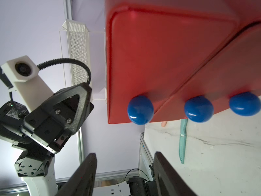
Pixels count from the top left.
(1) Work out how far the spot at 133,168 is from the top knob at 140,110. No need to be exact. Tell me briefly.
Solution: Close to 0.88 m.
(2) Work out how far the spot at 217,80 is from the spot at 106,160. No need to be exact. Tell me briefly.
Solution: Close to 0.82 m.
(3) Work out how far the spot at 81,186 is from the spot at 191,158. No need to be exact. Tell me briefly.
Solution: Close to 0.34 m.
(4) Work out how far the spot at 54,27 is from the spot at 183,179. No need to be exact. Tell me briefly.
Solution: Close to 0.75 m.
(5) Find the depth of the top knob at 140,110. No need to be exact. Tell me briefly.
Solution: Approximately 0.12 m.
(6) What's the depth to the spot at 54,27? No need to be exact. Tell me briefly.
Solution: Somewhere near 0.47 m.
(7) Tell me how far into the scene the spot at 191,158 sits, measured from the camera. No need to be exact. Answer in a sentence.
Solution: The camera is 0.32 m from the spot at 191,158.
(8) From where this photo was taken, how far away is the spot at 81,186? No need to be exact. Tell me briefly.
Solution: Close to 0.07 m.
